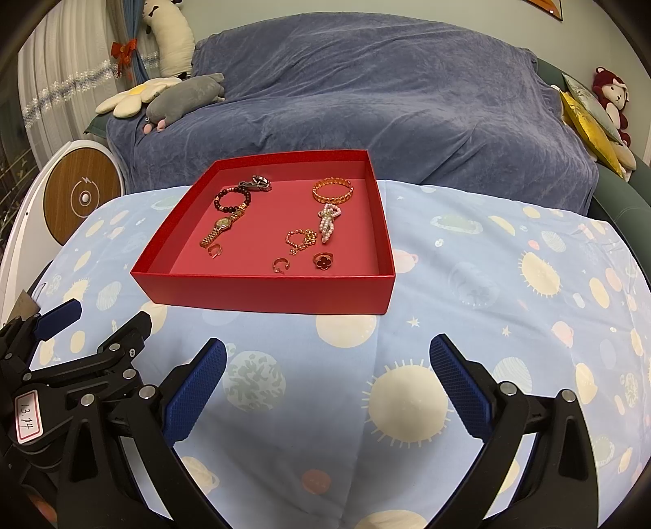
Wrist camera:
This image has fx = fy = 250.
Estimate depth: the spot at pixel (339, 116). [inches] 27.3 in
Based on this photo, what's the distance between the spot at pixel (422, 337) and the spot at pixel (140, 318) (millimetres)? 206 mm
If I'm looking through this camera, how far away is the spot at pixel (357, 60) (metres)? 0.834 m
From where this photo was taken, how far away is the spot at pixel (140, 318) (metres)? 0.122 m
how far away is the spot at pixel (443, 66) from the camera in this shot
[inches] 31.1 in
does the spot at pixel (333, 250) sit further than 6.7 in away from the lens Yes
